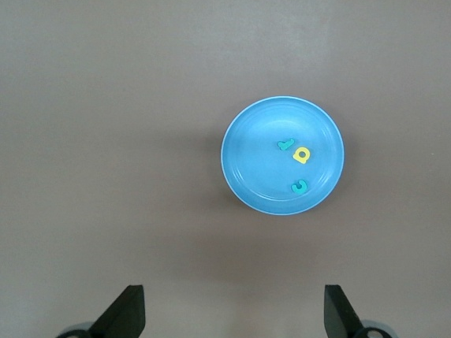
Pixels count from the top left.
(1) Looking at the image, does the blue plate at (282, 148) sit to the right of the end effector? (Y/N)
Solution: Y
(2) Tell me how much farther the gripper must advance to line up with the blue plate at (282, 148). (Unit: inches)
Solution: about 13.9 inches
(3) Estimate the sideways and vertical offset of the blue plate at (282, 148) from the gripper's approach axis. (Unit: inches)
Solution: 2.2 inches right, 3.0 inches up
